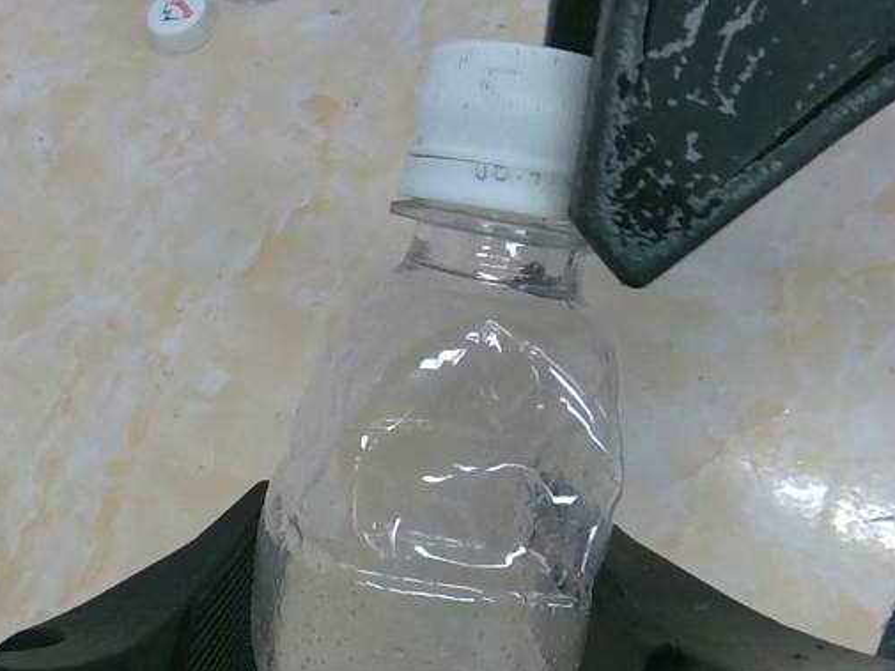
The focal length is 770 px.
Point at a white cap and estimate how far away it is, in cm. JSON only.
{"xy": [491, 156], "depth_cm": 9.3}
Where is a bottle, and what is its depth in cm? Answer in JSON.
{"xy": [445, 487], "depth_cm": 9.2}
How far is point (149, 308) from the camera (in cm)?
32.5
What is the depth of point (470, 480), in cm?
9.2
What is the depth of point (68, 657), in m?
0.062
